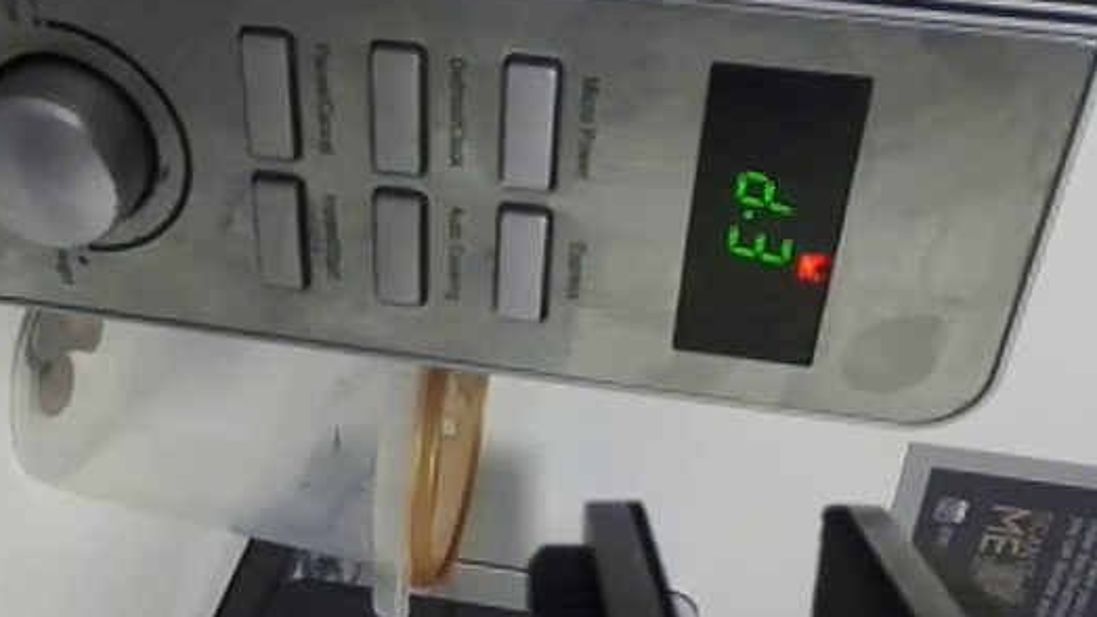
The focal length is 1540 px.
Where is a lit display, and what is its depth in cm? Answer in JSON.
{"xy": [772, 143], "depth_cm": 23.5}
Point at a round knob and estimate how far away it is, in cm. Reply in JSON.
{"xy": [53, 156], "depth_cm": 25.1}
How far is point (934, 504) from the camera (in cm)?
88.9
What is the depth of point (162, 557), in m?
0.636
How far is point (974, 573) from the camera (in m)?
0.914
